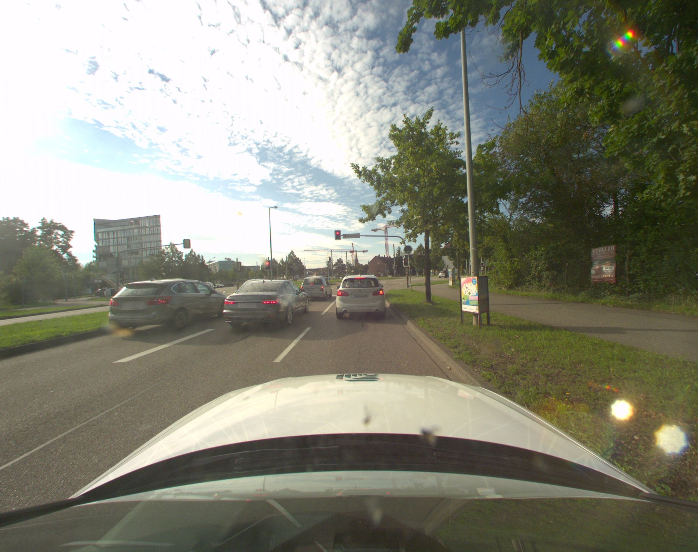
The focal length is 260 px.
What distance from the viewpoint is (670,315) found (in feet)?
20.0

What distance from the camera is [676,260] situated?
6.60m

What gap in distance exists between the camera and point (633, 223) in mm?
7584

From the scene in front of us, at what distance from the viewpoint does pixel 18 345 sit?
5.88 meters

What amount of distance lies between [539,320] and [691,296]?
11.4 ft

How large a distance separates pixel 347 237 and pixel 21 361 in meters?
22.9

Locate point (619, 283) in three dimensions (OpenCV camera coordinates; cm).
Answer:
(814, 27, 801)

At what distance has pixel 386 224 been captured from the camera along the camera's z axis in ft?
35.4

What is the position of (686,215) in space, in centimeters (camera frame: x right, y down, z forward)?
(835, -146, 655)

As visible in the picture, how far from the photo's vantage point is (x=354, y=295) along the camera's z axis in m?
9.05

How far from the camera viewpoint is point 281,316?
7.49 meters

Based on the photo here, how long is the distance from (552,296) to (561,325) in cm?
517

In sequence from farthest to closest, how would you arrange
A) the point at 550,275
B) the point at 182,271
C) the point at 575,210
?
1. the point at 182,271
2. the point at 550,275
3. the point at 575,210

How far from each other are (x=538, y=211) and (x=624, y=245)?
2879 mm

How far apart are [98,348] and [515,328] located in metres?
9.65

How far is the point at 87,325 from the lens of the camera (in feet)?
26.2

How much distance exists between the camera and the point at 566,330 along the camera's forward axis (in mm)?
5385

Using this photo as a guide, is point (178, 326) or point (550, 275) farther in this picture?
point (550, 275)

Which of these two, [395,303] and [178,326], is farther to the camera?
[395,303]

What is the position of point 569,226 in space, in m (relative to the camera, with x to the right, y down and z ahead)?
(8.43, -1.86, 10.21)

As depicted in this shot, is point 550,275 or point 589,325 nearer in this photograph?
point 589,325

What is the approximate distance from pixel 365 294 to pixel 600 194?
7679 mm

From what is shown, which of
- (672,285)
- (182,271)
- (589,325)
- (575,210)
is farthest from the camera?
(182,271)
